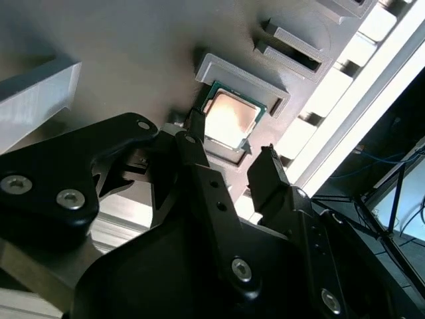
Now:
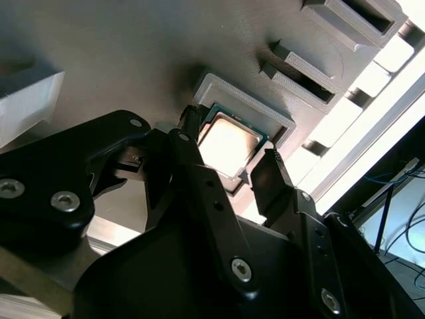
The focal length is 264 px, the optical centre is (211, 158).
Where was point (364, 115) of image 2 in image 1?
[354, 85]
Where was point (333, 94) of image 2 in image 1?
[320, 63]
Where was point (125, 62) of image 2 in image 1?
[133, 49]
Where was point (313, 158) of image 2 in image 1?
[309, 129]
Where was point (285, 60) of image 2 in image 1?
[274, 35]
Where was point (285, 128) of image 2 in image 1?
[280, 100]
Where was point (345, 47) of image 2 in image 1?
[330, 21]
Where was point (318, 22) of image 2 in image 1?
out of view
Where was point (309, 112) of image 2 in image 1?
[302, 84]
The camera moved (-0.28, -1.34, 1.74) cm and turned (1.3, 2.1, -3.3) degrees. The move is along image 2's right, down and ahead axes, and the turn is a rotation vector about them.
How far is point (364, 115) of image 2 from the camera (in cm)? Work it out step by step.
Match in image 1: (354, 85)
Lens distortion: small
Without the rotation = (354, 85) rotated by (-1.3, -2.1, 3.3) degrees = (345, 101)
Parallax in x = 345 - 364 = -19 px
Pixels from centre = 345 - 211 = 134 px
Depth = (focal length * move right - pixels from centre * move ahead) / parallax = (264 * (-0.28) - 134 * 1.74) / (-19) = (-73.92 - 233.16) / (-19) = -307.08 / (-19) = 16.2 cm
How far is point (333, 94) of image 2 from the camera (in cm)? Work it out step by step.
Match in image 1: (320, 63)
Lens distortion: small
Without the rotation = (320, 63) rotated by (-1.3, -2.1, 3.3) degrees = (313, 77)
Parallax in x = 313 - 333 = -20 px
Pixels from centre = 313 - 211 = 102 px
Depth = (focal length * move right - pixels from centre * move ahead) / parallax = (264 * (-0.28) - 102 * 1.74) / (-20) = (-73.92 - 177.48) / (-20) = -251.4 / (-20) = 12.6 cm
